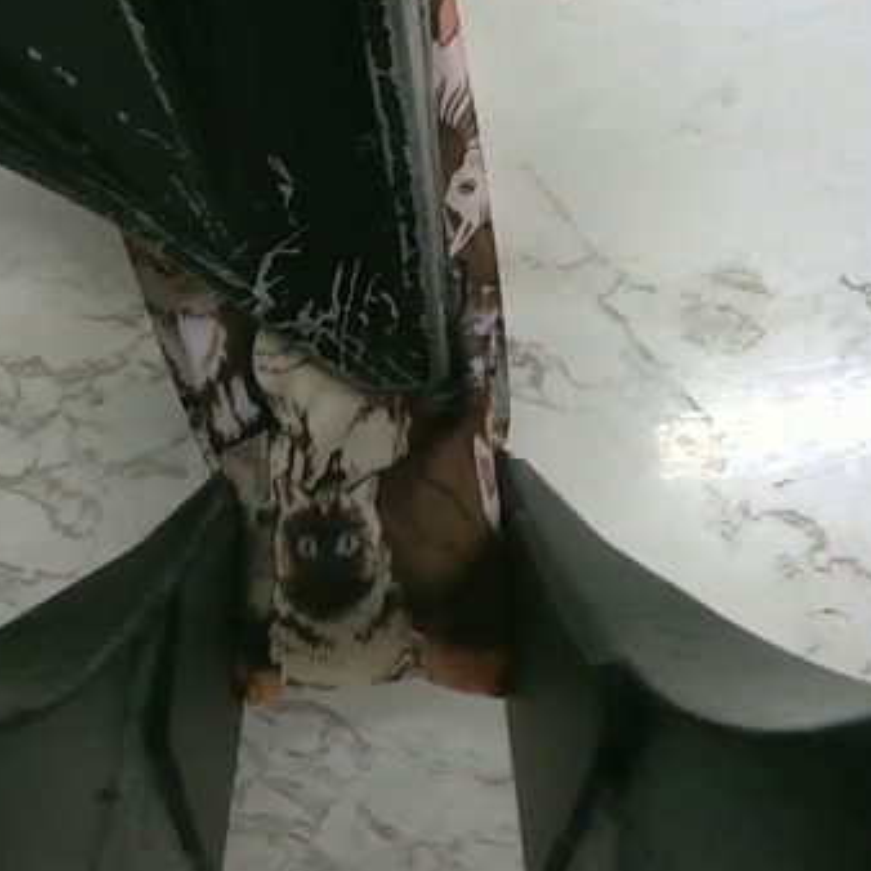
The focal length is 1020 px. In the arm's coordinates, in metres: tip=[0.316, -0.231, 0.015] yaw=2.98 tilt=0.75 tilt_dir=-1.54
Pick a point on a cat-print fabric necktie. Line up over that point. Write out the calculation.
Cat-print fabric necktie: pixel (367, 490)
Where the gripper would land: (374, 486)
Offset right in the picture ≈ 0.004 m
Offset up in the picture ≈ 0.006 m
Picture right, in the arm's axes = (cos(yaw), sin(yaw)) = (cos(2.98), sin(2.98)) = (-0.987, 0.161)
Picture up, in the arm's axes = (-sin(yaw), cos(yaw)) = (-0.161, -0.987)
Move = offset right · picture right + offset up · picture up = 0.004 · (-0.987, 0.161) + 0.006 · (-0.161, -0.987) = (-0.005, -0.005) m
New position = tip + move = (0.316, -0.231) + (-0.005, -0.005) = (0.311, -0.236) m
Length of the move = √((-0.005)² + (-0.005)²) = 0.007 m
Lined up before moving (within 0.02 m)? 0.007 < 0.02, so yes
